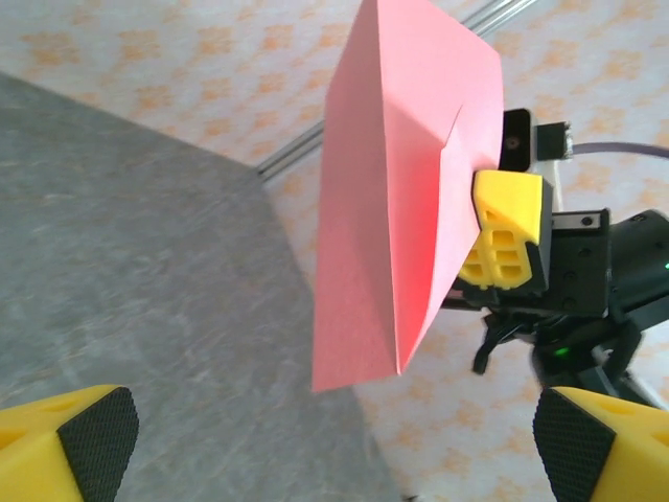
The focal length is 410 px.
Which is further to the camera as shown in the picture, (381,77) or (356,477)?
(356,477)

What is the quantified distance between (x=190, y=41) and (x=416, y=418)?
73.2 cm

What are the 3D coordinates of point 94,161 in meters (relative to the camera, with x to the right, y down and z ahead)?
(-0.279, -0.107, 0.484)

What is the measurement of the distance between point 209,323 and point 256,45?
1.301 ft

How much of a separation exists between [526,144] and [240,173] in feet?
2.039

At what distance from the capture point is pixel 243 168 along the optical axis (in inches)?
31.89

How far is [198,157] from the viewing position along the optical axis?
69.0cm

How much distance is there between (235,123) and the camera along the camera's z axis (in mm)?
734

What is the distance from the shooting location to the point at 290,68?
0.663 meters

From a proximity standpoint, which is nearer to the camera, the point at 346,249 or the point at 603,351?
the point at 346,249

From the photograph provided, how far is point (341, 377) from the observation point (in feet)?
0.497

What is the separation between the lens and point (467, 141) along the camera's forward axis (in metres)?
0.181

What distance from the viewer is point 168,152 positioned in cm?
62.4

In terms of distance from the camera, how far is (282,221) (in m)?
0.920

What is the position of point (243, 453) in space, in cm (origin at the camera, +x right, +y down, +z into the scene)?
(-9.8, 22.8, 46.3)

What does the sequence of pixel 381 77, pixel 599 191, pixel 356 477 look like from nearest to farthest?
pixel 381 77 < pixel 356 477 < pixel 599 191

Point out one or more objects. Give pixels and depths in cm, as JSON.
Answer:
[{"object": "paper plane", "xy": [396, 209], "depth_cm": 14.2}]

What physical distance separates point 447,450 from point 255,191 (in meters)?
0.610
